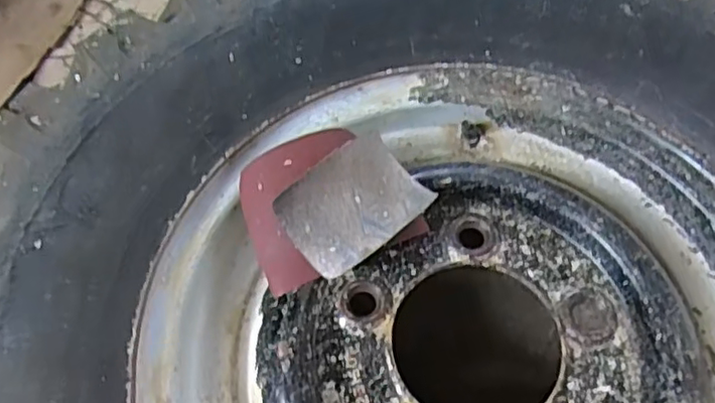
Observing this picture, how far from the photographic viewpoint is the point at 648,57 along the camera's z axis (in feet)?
1.67

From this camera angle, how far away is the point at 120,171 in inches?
17.69

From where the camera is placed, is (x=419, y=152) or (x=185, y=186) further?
(x=419, y=152)

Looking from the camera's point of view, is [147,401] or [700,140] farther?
[700,140]

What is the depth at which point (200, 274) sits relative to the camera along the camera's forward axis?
1.499 feet

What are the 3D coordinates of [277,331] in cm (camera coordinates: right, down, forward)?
(-5.4, 8.7, 43.3)

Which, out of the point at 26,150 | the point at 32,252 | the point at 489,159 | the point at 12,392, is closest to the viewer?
the point at 12,392

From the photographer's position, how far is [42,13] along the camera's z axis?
82.4 cm

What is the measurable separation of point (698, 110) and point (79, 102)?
466 millimetres

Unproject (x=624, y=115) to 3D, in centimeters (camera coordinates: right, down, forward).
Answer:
(21.1, -6.8, 51.0)

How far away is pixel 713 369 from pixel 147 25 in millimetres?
509

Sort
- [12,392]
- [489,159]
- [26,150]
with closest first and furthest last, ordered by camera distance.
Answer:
[12,392], [26,150], [489,159]

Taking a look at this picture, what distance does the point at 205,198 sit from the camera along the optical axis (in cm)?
47.3

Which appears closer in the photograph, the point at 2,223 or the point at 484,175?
the point at 2,223

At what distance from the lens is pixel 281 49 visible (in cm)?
51.2

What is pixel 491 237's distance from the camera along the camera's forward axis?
483 millimetres

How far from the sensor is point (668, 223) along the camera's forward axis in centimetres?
50.4

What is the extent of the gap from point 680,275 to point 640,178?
0.261ft

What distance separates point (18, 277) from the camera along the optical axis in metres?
0.40

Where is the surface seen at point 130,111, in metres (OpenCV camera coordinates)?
(-0.163, -0.065, 0.464)

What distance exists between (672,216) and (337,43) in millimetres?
295

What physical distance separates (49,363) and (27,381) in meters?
0.01

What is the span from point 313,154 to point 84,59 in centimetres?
21.4
